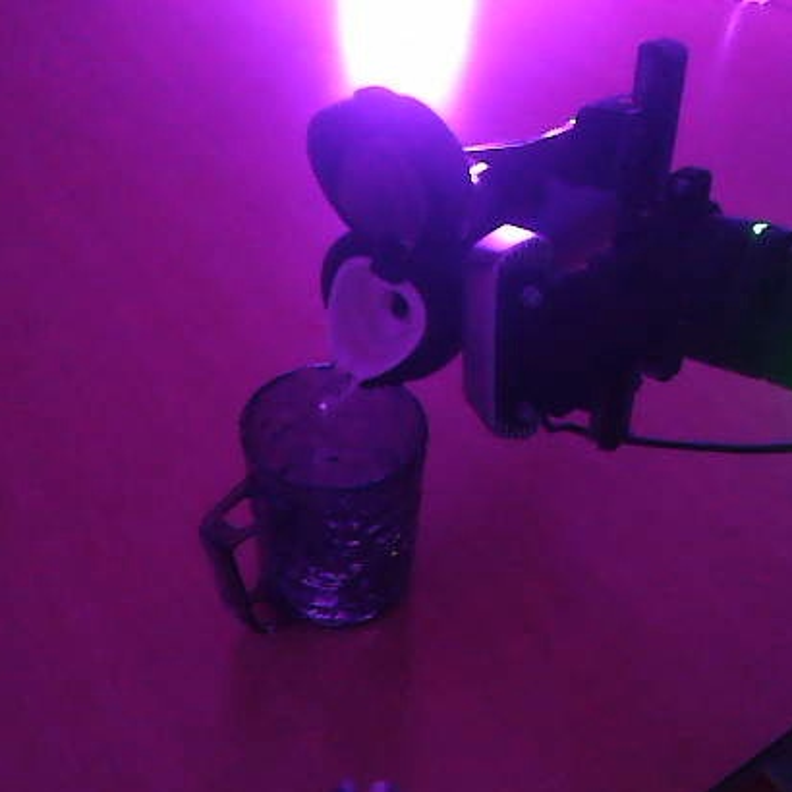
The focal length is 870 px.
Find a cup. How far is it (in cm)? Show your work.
Pixel: (335, 449)
Edge pixels: (296, 619), (328, 366)
Span in the image = √((328 − 296)² + (619 − 366)²) = 255 px
Physical span ≈ 11.6 cm
Distance from the camera = focal length × physical span / span in the image = 870 × 11.6 / 255 = 39.6 cm
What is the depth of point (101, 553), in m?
0.43
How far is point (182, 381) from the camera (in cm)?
53.0
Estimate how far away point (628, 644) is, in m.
0.42
